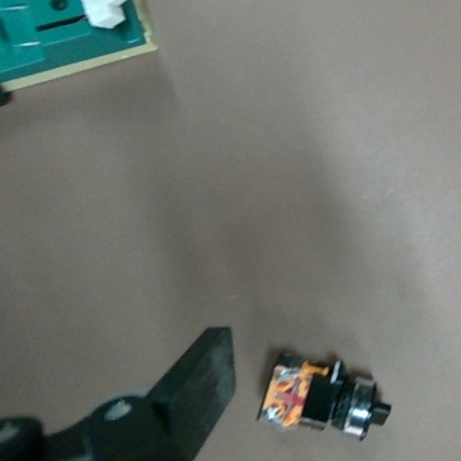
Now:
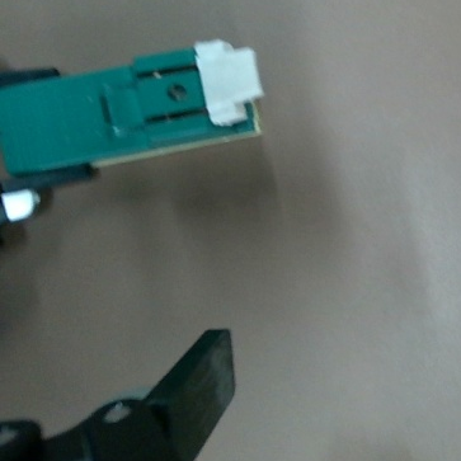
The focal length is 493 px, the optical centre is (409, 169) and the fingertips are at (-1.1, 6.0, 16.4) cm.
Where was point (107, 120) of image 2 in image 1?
[5, 38]
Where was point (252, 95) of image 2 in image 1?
out of view
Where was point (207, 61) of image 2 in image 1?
out of view
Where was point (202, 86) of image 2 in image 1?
out of view
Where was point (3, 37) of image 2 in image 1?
out of view
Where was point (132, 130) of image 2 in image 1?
[28, 44]
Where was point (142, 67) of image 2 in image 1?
out of view
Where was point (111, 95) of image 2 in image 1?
[6, 17]
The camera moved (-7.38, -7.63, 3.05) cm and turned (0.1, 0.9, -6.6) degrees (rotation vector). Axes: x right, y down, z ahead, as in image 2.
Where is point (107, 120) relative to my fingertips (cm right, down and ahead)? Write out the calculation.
Same point in image 1: (5, 38)
Lens distortion: small
Without the rotation = (5, 38) rotated by (-0.1, -0.9, 6.6) degrees = (10, -9)
Shift in y = -9 - 120 = -129 px
Pixels from centre = -9 - 169 = -178 px
Depth = (focal length × move down - pixels from centre × move ahead) / shift = (493 × (-7.63) - (-178) × 3.05) / (-129) = (-3761.59 - (-542.9)) / (-129) = -3218.69 / (-129) = 25.0 cm
Right of the camera ≈ -15.5 cm
Down from the camera ≈ -2.5 cm
Offset = (right, down, depth) - fingertips = (-15.5, -2.5, 25.0) - (-1.1, 6.0, 16.4) = (-14.4, -8.5, 8.6) cm
Between the fingers? no
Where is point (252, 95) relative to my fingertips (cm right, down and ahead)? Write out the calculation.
Same point in image 1: out of view, so can't triangulate
Depth ≈ 23.0 cm
Right of the camera = (x - centre x) × depth / focal length = (252 - 409) × 23.0 / 493 = -7.3 cm
Down from the camera = (y - centre y) × depth / focal length = (95 - 169) × 23.0 / 493 = -3.5 cm
Offset = (right, down, depth) - fingertips = (-7.3, -3.5, 23.0) - (-1.1, 6.0, 16.4) = (-6.2, -9.5, 6.6) cm
Between the fingers? no
